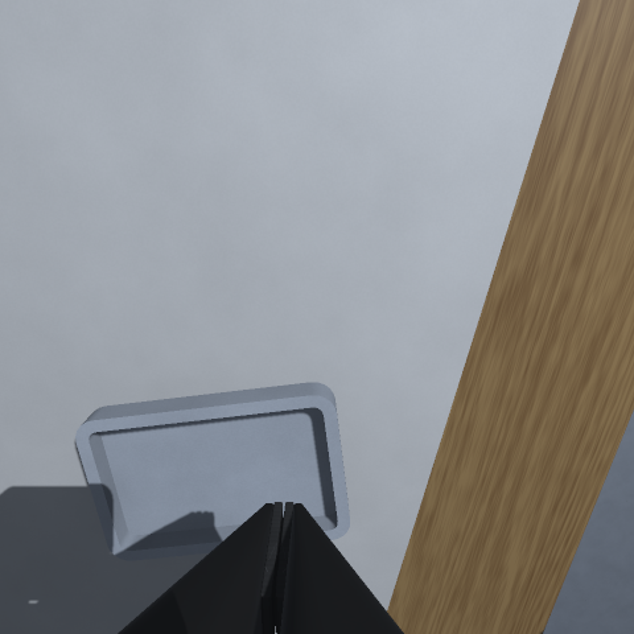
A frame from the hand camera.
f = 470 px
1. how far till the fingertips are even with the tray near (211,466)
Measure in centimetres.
around 7.3cm
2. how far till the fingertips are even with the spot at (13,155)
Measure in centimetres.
around 7.2cm
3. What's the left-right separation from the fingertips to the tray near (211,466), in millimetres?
left by 38mm
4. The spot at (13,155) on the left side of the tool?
yes
